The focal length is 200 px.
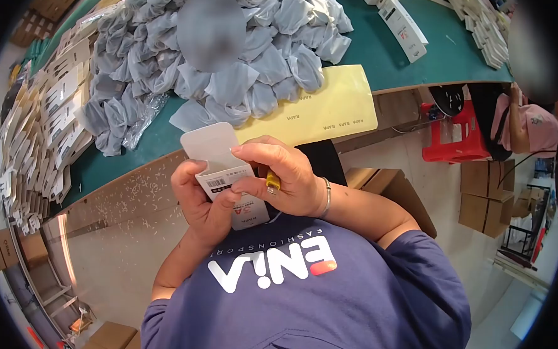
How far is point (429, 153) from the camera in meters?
1.009

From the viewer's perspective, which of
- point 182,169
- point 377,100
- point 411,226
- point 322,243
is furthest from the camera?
point 377,100

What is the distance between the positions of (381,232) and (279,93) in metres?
0.267

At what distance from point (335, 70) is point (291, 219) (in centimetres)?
25.7

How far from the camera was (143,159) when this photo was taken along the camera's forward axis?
0.968ft

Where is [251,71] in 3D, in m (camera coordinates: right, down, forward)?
(-0.039, -0.146, 0.247)

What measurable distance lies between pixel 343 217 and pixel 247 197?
0.443 feet

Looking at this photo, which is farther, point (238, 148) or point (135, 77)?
point (135, 77)

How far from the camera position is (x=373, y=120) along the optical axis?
0.976 ft

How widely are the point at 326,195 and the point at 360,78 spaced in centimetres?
21.0

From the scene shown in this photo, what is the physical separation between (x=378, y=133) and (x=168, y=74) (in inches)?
43.44

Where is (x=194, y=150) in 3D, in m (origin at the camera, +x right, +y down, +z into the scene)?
(-0.090, -0.026, 0.194)

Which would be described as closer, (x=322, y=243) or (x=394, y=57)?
(x=322, y=243)

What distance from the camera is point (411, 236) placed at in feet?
0.749

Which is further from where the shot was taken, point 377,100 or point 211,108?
point 377,100

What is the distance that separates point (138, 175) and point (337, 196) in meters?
1.259

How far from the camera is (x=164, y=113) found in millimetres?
287

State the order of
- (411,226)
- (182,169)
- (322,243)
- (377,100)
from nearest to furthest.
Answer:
1. (182,169)
2. (322,243)
3. (411,226)
4. (377,100)

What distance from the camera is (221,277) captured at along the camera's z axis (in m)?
0.190

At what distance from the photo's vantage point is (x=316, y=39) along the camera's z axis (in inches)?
9.86

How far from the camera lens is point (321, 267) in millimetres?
183

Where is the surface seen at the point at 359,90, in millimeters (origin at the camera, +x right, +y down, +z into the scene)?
(137, -141, 289)

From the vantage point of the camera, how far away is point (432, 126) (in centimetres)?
95.4
